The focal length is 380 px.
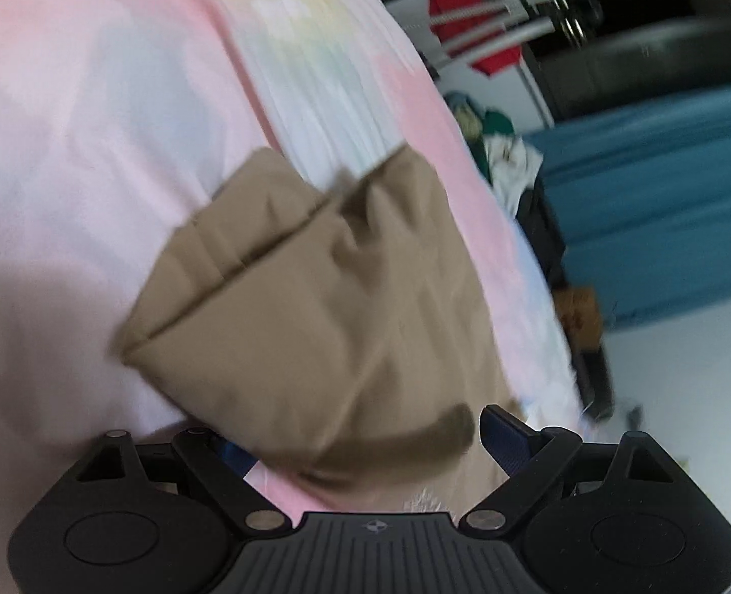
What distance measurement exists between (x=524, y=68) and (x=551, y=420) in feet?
4.82

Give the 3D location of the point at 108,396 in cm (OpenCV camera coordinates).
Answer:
(-7.8, 2.8, 9.2)

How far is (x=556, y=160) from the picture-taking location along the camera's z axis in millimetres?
1485

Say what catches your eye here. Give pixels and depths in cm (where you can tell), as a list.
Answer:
- tan garment [313,302]
- pastel bedspread [70,170]: 9.4 cm

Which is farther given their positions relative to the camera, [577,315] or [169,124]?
[577,315]

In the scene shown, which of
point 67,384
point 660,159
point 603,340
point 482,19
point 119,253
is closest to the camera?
point 67,384

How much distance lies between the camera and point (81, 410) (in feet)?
0.27

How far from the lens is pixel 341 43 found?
27.7cm

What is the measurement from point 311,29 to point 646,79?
6.268ft

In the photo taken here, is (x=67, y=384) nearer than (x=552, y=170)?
Yes

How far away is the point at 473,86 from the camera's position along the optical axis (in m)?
1.43

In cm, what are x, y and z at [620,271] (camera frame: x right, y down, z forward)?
(138.6, -16.1, 171.1)

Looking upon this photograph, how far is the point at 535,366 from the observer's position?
1.887 ft

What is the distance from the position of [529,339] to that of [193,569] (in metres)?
0.60

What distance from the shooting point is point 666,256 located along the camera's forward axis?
1548mm

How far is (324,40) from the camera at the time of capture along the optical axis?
25.6 cm

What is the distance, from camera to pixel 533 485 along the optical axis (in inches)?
2.64

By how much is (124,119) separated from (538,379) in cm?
64.5
